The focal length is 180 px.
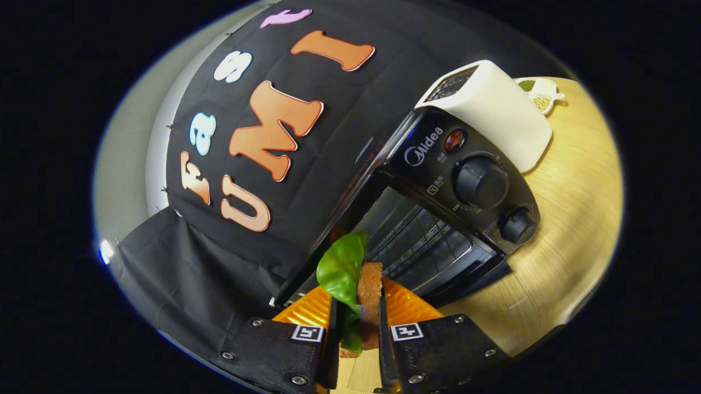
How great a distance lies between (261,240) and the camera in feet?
2.69

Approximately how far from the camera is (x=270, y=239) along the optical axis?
80.8 centimetres

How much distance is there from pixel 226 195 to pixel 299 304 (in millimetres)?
844

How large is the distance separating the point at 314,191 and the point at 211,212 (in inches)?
25.96

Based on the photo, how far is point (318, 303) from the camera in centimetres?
9.3

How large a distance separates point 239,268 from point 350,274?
102.7 centimetres

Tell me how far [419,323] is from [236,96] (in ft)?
2.74

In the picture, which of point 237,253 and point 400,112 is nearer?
point 400,112

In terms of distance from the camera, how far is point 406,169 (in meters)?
0.10

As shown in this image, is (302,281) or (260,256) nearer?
(302,281)

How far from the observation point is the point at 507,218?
10.6 cm

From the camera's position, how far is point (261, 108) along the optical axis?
51.9cm

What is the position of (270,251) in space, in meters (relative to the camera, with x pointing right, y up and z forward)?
(-0.419, -0.318, 0.851)

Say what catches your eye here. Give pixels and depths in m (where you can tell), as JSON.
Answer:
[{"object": "black toaster oven", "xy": [440, 219]}, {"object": "brown bread slice", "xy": [370, 291], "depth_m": 0.100}, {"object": "green leaf", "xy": [340, 269], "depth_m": 0.105}, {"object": "bench", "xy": [574, 219]}]

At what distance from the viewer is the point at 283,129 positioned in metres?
0.55

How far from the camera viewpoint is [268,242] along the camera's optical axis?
822mm

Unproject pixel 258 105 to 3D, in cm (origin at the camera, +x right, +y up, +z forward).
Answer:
(-32.9, 37.7, 51.3)

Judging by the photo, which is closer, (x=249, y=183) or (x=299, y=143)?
(x=299, y=143)
